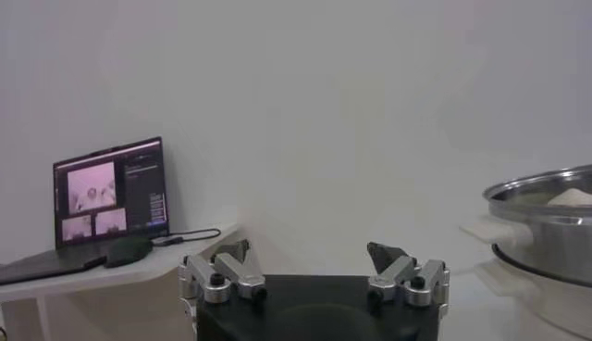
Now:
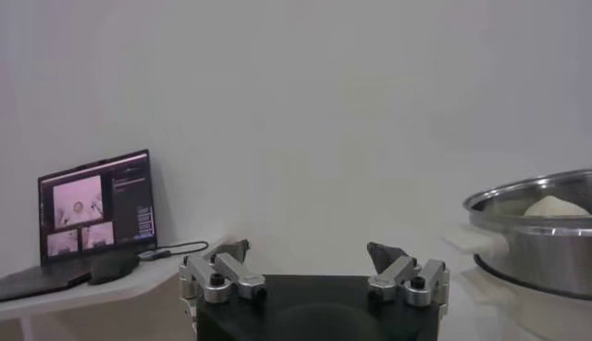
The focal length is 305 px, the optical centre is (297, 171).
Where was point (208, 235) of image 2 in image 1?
[220, 223]
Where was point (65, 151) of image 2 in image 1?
[79, 138]
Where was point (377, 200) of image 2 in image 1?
[390, 191]
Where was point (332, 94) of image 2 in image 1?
[346, 83]
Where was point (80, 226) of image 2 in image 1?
[93, 212]
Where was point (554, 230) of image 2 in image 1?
[581, 219]
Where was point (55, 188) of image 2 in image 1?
[70, 174]
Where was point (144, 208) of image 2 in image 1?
[157, 195]
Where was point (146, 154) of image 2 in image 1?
[159, 141]
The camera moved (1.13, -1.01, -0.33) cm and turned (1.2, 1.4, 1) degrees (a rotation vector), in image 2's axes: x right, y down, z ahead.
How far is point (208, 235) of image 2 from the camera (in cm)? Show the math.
Match in image 1: (220, 223)
Lens distortion: small
Corrected for the turn = (220, 223) rotated by (-1.2, -1.4, -1) degrees = (213, 231)
Shift in x = 213 − 208 = 5 px, too small to triangulate
Estimated depth ≈ 78.2 cm
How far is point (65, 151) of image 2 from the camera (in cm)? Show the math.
Match in image 1: (79, 138)
Lens distortion: small
Corrected for the turn = (79, 138) rotated by (-1.2, -1.4, -1) degrees = (67, 148)
Shift in y = 148 − 151 = -3 px, too small to triangulate
Estimated depth ≈ 87.5 cm
